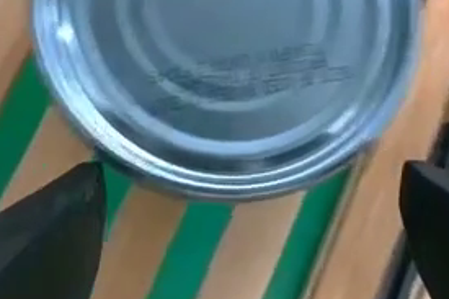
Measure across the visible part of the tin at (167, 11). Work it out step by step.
Actual span ≈ 8.1 cm
Edges: (31, 11), (418, 11)
Span in pixels = 418 - 31 = 387 px
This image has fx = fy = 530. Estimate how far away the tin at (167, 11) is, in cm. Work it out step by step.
Distance = focal length × actual span / span in pixels = 530 × 8.1 / 387 = 11.1 cm
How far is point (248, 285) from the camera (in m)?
0.133
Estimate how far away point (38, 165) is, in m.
0.131
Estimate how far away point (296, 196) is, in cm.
13.8
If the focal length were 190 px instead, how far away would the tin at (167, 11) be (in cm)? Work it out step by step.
Distance = focal length × actual span / span in pixels = 190 × 8.1 / 387 = 4.0 cm
